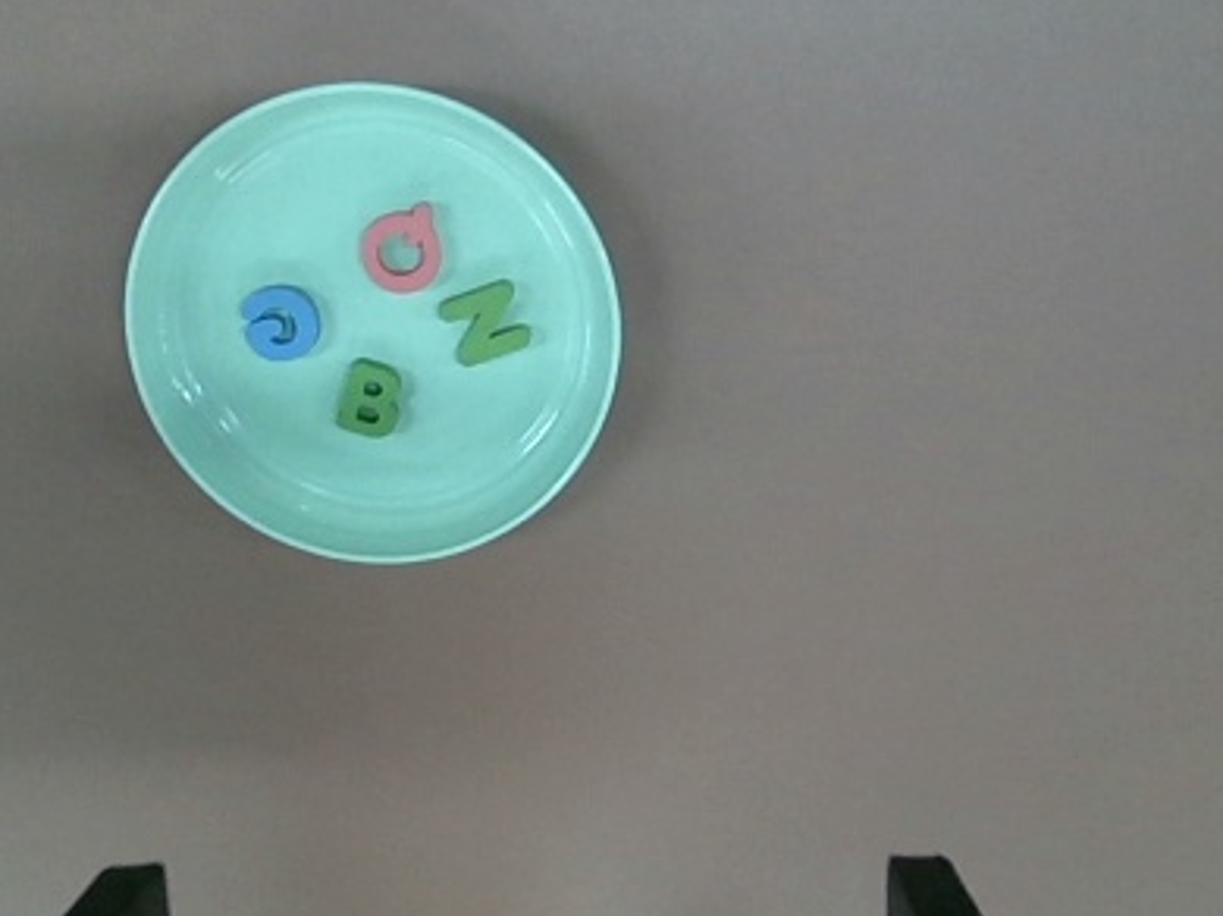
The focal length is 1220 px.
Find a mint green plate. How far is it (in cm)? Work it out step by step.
Pixel: (390, 425)
Opposite edges: (197, 147), (547, 497)
Span in pixels = √((547 − 197)² + (497 − 147)²) = 495 px
True span ≈ 19.7 cm
Depth = focal length × true span / span in pixels = 1220 × 19.7 / 495 = 48.6 cm
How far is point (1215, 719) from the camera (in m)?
0.58
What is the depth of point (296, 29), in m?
0.47
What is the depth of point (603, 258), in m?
0.48
